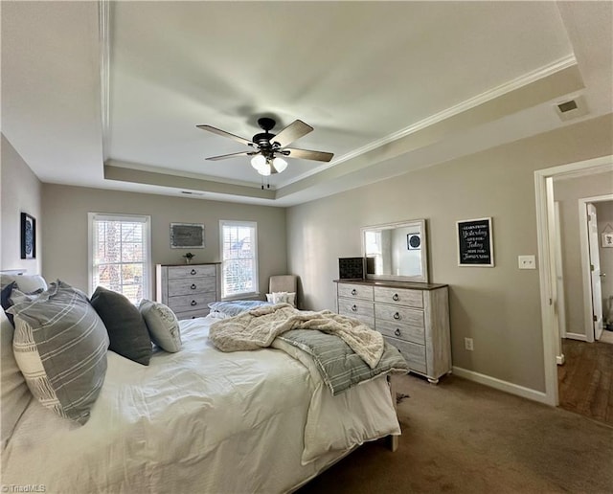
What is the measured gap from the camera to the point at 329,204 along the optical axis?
16.0ft

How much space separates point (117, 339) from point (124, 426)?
666mm

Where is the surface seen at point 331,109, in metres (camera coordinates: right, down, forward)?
(0.22, -1.22, 2.49)

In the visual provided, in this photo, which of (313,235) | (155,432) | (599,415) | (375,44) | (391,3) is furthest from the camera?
(313,235)

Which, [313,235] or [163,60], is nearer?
[163,60]

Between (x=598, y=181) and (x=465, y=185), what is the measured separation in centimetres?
241

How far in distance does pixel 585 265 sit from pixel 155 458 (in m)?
5.34

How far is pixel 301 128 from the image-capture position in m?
2.16

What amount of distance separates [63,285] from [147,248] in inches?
120

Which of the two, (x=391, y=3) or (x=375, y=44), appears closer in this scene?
(x=391, y=3)

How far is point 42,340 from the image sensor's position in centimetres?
104

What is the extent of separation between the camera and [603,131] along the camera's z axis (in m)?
2.21

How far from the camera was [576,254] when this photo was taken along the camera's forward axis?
13.3 ft

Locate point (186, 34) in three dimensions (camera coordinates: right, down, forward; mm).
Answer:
(-692, -1222, 1621)

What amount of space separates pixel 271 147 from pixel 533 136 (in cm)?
238

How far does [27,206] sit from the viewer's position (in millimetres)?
2811

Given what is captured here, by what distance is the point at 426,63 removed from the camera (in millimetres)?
1924

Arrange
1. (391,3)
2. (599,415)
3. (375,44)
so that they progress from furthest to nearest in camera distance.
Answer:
(599,415), (375,44), (391,3)

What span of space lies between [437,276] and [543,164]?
1.47 metres

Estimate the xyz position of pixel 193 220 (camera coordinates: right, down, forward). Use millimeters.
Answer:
(-1924, -450, 4812)

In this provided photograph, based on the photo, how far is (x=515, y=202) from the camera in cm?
268

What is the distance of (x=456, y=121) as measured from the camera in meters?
2.51

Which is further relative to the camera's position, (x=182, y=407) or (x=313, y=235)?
(x=313, y=235)
